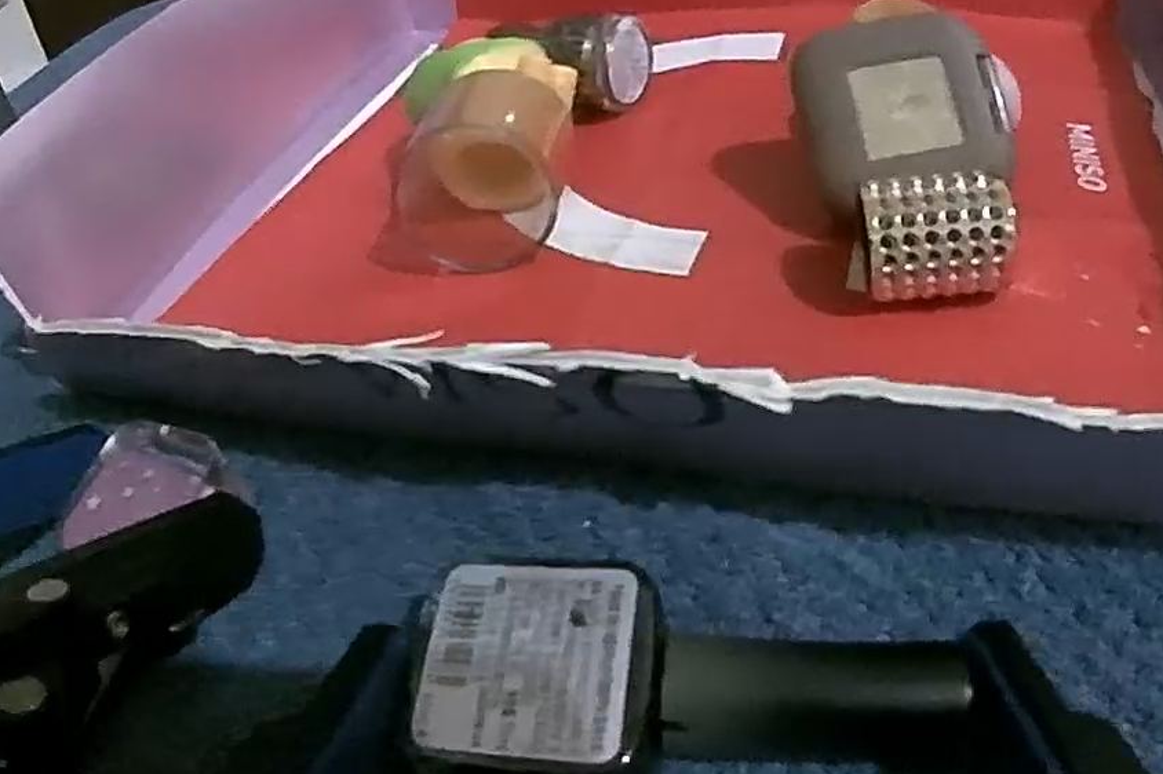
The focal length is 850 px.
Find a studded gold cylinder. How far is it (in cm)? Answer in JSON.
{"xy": [937, 237], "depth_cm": 15.8}
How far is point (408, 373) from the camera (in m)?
0.121
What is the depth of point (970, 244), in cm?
15.6
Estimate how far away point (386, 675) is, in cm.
10.2
